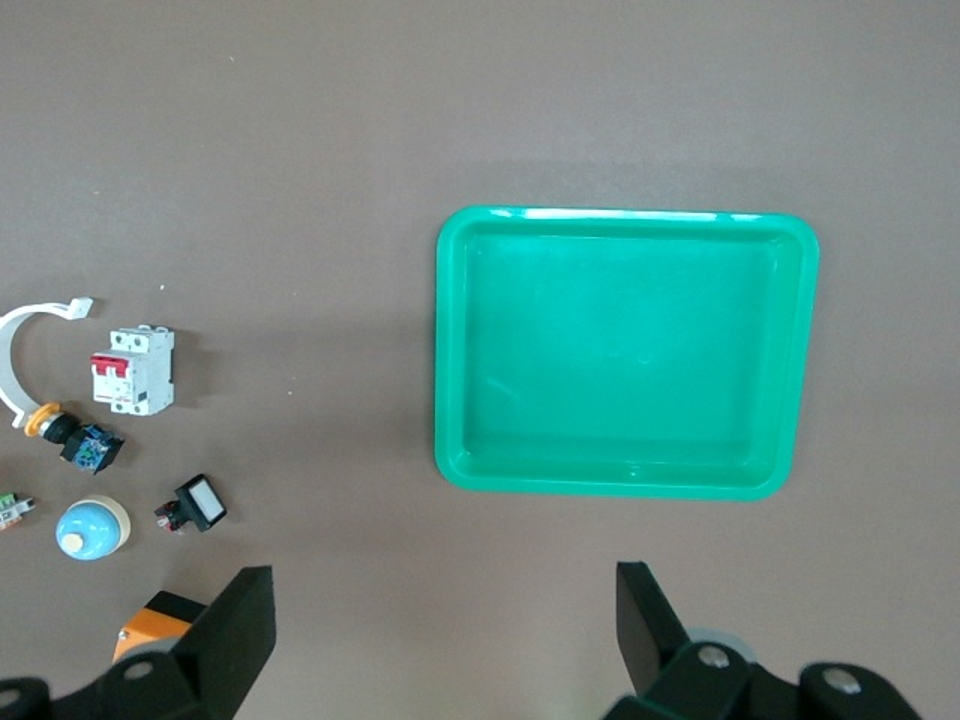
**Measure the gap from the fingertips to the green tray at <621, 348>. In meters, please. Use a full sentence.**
The distance separating the green tray at <621, 348> from the fingertips is 0.415 meters.

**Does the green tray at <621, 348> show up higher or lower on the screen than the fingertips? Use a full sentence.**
In the image, the green tray at <621, 348> appears higher than the fingertips.

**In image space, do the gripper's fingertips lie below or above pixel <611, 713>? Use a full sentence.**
In the picture, the gripper's fingertips are above pixel <611, 713>.

